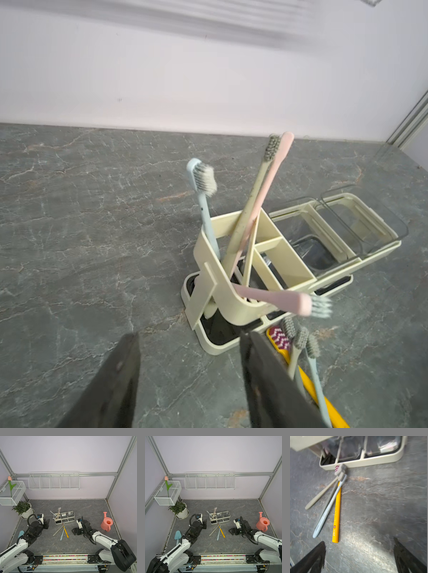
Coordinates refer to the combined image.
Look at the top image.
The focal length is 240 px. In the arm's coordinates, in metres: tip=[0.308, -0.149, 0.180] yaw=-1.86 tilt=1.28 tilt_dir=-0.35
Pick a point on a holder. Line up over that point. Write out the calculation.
Holder: pixel (214, 285)
Spot straight below the gripper: (150, 418)
Error right in the picture ≈ 0.036 m
Error up in the picture ≈ 0.067 m
Picture right, in the arm's axes = (cos(yaw), sin(yaw)) = (cos(-1.86), sin(-1.86)) = (-0.285, -0.958)
Picture up, in the arm's axes = (-sin(yaw), cos(yaw)) = (0.958, -0.285)
Move = error right * picture right + error up * picture up = 0.036 * (-0.285, -0.958) + 0.067 * (0.958, -0.285) = (0.054, -0.054) m
Goal = tip + move = (0.308, -0.149) + (0.054, -0.054) = (0.362, -0.203) m
Length of the move = sqrt(0.054^2 + (-0.054)^2) = 0.076 m
Already lined up (within 0.02 m)? 0.076 >= 0.02, so no
